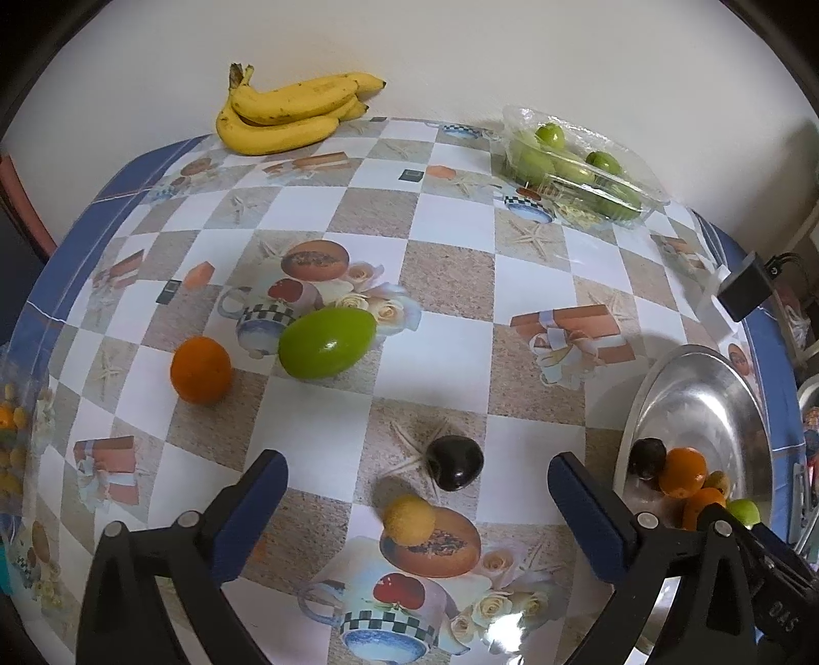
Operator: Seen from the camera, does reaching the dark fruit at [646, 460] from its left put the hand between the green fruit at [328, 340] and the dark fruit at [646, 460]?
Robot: Yes
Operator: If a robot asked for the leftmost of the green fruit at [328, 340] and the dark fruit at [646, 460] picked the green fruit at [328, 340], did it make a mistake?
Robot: No
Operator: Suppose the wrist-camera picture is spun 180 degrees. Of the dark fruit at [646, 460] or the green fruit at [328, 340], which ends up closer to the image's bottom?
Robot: The green fruit
